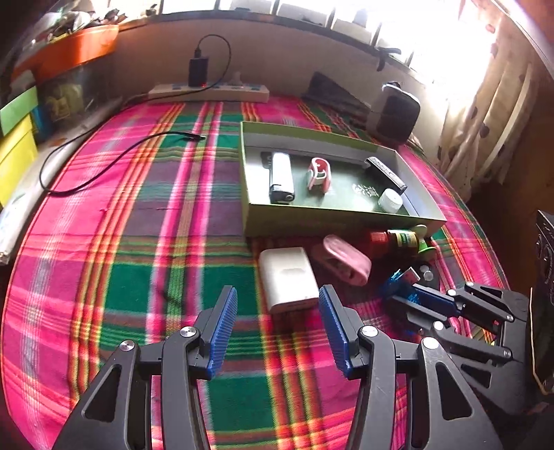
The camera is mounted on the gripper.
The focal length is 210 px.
Q1. Let me know how far beyond pixel column 219, row 357 pixel column 393, row 142 sits along the viewing direction. Tell me briefly.
A1. 32.3 cm farther.

Q2. What's the depth to pixel column 453, row 310? Tell me briefly.
A2. Approximately 11.3 cm.

Q3. Depth estimate for pixel column 313, row 150, please. Tell me briefly.
A3. About 26.8 cm.

